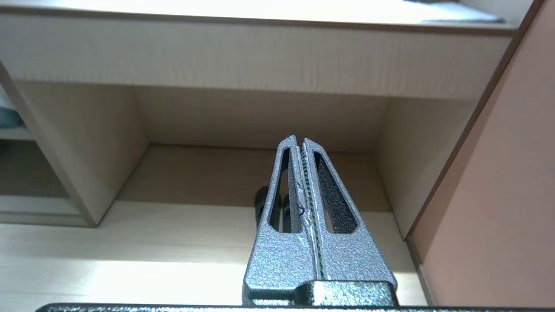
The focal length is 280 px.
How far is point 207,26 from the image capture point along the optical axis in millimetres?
589

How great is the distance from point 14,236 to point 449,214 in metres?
1.49

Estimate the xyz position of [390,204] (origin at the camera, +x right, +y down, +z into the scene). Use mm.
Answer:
(478, 206, 1178)

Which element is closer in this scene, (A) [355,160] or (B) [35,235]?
(B) [35,235]

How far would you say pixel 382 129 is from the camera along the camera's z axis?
4.270 feet

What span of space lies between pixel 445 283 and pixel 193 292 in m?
0.77

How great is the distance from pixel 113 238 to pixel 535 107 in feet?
4.19

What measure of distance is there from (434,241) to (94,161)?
1.20 meters

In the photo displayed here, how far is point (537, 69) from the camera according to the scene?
0.54m

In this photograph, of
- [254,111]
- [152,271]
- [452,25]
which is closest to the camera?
[452,25]

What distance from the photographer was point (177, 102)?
1.29 meters

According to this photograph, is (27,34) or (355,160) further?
(355,160)

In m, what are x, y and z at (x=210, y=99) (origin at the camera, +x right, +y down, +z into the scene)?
(-0.310, -0.258, 1.276)

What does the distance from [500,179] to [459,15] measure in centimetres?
38.1

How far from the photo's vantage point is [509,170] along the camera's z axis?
0.59 meters

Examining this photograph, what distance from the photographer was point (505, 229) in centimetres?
60.3

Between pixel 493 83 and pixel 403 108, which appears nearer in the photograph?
pixel 493 83

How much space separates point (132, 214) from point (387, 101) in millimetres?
1182

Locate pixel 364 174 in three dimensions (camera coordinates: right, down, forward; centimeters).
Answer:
(40.6, 8.8, 131.4)

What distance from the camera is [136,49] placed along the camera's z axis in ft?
2.05

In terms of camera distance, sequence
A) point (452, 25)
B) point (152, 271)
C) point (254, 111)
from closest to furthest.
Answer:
point (452, 25), point (152, 271), point (254, 111)

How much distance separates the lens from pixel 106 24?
1.950 feet

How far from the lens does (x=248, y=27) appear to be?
58.7cm
